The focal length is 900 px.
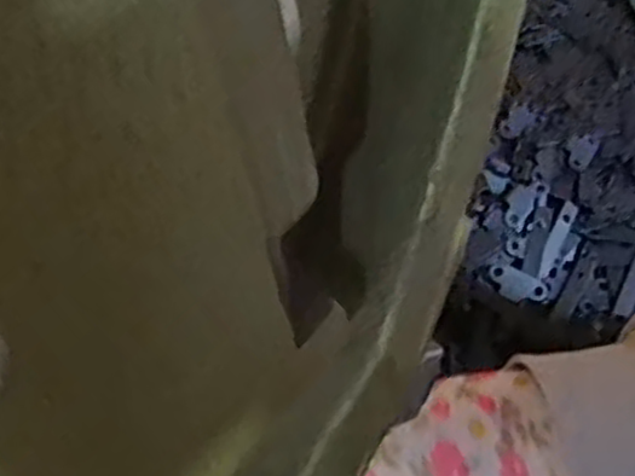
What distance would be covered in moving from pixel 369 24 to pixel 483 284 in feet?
0.91

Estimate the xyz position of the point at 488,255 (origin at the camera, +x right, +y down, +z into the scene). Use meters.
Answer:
(0.084, 0.009, 0.443)

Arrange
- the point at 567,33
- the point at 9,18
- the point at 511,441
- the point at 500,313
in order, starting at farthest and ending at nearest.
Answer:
1. the point at 567,33
2. the point at 500,313
3. the point at 511,441
4. the point at 9,18

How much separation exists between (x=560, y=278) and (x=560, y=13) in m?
0.19

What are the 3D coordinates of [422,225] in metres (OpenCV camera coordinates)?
(0.020, -0.002, 0.174)

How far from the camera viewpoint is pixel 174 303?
0.395 feet

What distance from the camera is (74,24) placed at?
0.09 m

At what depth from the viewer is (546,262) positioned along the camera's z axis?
43.9cm

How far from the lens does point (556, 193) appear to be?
1.488 ft

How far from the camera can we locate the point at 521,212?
45.3 centimetres

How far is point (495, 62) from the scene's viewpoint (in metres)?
0.17

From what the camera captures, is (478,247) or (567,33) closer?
(478,247)

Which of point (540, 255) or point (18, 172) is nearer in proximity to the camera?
point (18, 172)

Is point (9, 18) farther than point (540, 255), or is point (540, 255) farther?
point (540, 255)

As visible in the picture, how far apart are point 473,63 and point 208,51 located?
0.07 metres

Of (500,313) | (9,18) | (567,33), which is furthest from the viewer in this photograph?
(567,33)

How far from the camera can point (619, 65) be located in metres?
0.51

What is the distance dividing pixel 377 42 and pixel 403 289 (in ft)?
0.16

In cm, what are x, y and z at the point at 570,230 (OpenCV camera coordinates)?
(12.6, -0.4, 44.6)

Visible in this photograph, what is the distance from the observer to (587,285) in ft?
1.43

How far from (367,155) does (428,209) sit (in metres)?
0.02

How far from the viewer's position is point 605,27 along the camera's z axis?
532 mm

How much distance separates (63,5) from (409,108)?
9.3 centimetres
